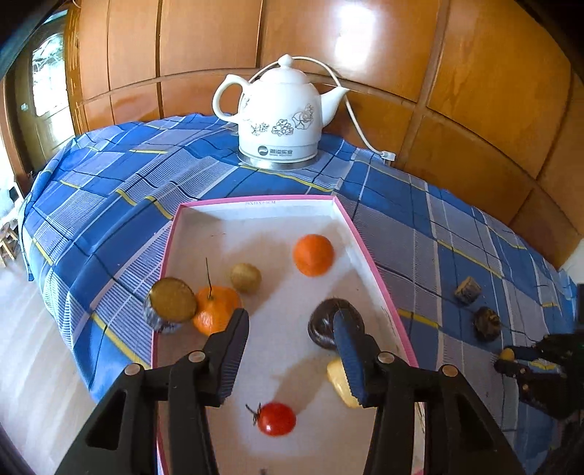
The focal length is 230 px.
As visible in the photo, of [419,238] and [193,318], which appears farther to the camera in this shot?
[419,238]

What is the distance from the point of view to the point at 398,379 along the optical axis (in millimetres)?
62

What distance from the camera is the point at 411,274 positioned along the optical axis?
239 mm

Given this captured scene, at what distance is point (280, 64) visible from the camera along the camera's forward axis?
0.271 m

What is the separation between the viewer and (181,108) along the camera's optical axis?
21.38 inches

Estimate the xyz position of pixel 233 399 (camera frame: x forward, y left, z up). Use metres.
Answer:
(0.136, 0.041, -0.106)

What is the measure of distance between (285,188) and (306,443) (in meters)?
0.307

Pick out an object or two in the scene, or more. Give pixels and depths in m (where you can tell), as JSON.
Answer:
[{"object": "dark brown fruit", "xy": [323, 323], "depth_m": 0.161}, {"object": "small tan fruit", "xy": [246, 277], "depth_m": 0.192}, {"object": "cord", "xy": [359, 128]}, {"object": "cherry tomato", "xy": [276, 419], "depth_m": 0.112}, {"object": "white electric kettle", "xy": [279, 117], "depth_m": 0.293}, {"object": "pink-rimmed tray", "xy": [280, 329], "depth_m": 0.179}]

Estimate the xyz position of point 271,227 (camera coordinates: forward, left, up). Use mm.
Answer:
(256, 22, 31)

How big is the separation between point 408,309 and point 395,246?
9.2 cm

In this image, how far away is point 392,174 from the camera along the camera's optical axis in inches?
16.27

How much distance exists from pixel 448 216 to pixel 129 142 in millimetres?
787

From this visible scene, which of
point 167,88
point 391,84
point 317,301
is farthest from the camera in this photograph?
point 167,88

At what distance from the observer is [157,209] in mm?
251

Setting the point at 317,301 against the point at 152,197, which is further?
the point at 152,197

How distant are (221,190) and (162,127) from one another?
0.448 metres

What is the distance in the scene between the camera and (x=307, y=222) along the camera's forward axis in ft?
0.873

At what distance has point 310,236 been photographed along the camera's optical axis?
0.215 meters
